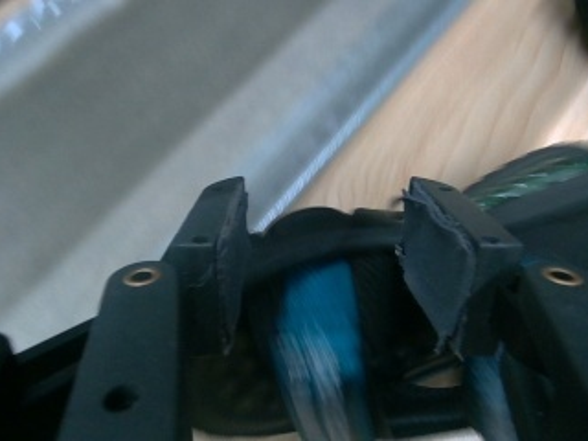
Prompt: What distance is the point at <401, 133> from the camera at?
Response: 8.9 inches.

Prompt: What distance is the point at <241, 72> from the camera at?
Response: 10.1 inches.

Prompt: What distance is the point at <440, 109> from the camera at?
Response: 9.1 inches.

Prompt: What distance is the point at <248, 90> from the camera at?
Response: 9.8 inches.

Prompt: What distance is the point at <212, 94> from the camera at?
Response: 9.9 inches.

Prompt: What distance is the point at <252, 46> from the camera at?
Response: 10.4 inches.

